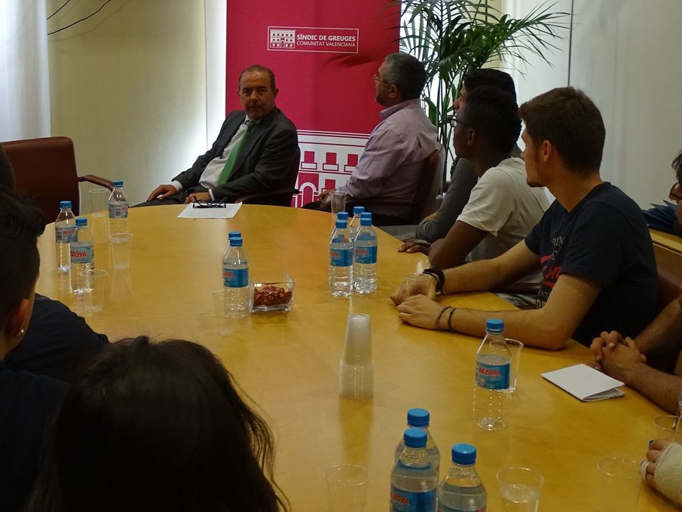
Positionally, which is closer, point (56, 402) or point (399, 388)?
point (56, 402)

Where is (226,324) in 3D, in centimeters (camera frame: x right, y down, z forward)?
(-30, 18, 285)

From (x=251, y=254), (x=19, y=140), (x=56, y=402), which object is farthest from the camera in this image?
(x=19, y=140)

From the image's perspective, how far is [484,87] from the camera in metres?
4.01

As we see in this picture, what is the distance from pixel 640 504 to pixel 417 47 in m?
4.51

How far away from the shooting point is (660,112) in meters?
5.14

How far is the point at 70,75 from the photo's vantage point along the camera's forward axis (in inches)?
252

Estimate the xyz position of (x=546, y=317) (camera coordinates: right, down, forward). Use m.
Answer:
(0.50, 0.15, 2.67)

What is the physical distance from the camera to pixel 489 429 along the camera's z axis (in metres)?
2.16

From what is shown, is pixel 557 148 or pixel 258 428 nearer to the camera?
pixel 258 428

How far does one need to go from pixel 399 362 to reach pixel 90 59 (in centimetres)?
441

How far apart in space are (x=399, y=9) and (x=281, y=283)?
11.7 ft

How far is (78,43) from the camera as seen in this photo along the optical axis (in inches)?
251

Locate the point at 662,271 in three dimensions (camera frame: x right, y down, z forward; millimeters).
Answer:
(912, 45, 3146)

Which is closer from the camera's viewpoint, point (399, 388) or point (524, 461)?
point (524, 461)

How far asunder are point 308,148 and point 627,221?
3636 mm

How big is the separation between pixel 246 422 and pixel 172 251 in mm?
2679

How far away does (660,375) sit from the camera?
236 cm

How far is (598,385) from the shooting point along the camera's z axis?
2.40 metres

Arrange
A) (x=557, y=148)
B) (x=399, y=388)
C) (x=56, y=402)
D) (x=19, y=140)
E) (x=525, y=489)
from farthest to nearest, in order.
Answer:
(x=19, y=140), (x=557, y=148), (x=399, y=388), (x=525, y=489), (x=56, y=402)

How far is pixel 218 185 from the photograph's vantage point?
17.4ft

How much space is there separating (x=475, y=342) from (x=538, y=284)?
0.95m

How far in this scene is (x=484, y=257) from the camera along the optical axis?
3.88 m
